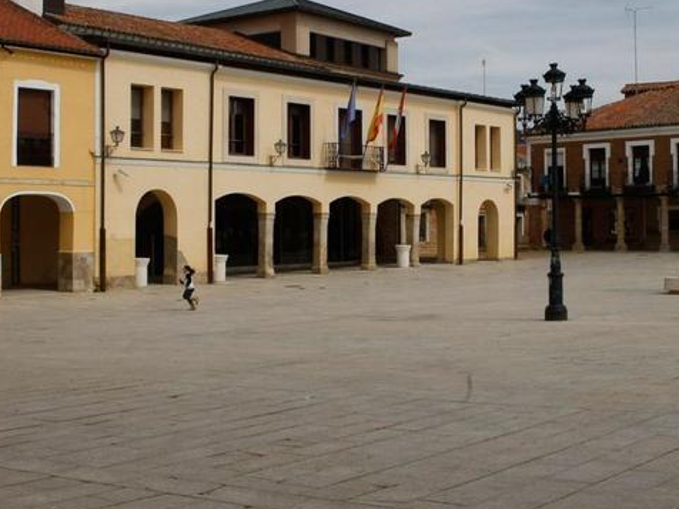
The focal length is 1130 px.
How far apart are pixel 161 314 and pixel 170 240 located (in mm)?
10213

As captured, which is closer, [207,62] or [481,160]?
[207,62]

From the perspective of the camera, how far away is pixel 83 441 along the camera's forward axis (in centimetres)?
946

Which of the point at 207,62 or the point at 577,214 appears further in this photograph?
the point at 577,214

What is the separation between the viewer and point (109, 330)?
809 inches

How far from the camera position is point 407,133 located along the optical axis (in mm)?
42518

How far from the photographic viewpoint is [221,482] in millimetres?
7799

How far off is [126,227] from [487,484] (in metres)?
25.7

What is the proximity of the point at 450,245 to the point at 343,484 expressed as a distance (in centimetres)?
3813

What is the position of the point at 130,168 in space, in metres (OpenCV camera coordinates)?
(-5.91, -2.43, 32.34)

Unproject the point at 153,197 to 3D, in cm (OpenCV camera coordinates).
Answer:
(-590, -182, 3623)

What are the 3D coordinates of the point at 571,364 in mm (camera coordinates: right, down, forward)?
(2878, 1366, 13917)

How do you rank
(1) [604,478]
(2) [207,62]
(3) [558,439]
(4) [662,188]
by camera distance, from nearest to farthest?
(1) [604,478]
(3) [558,439]
(2) [207,62]
(4) [662,188]

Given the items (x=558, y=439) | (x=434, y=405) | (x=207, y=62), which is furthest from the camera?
(x=207, y=62)

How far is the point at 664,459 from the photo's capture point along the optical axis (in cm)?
815

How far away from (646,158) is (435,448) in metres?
54.6

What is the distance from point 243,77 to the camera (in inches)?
1412

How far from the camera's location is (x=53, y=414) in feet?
35.7

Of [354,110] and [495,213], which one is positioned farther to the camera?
[495,213]

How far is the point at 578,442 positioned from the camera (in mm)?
8875

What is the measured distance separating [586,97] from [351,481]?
47.7 ft

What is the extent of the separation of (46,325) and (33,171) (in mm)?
8937

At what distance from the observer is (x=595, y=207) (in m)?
64.2
